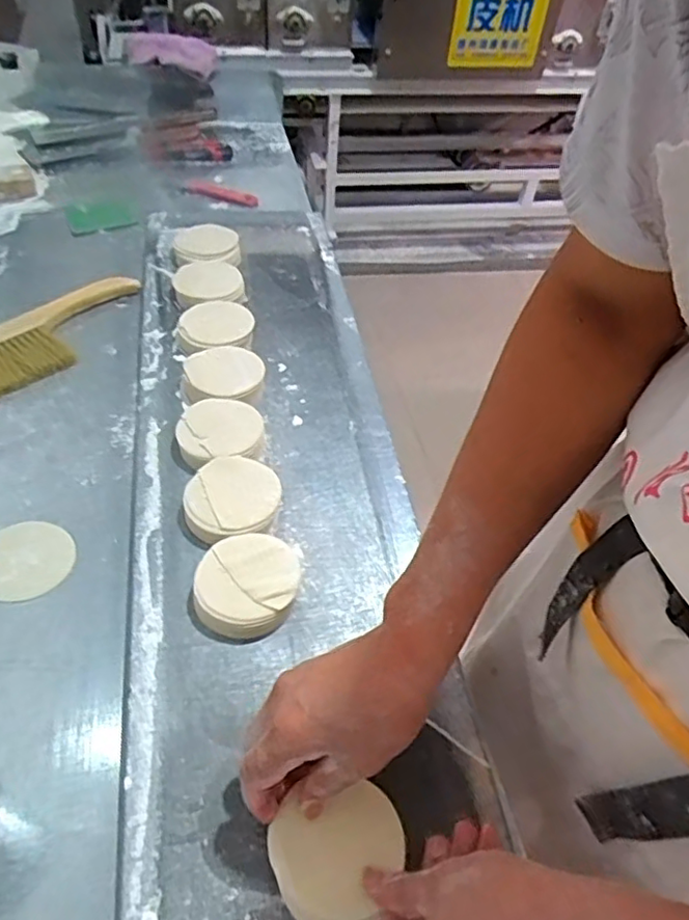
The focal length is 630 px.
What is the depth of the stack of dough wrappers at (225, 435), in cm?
65.7
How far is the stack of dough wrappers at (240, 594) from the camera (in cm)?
54.4
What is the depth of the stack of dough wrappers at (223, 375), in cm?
70.9
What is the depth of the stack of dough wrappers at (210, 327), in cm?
76.9
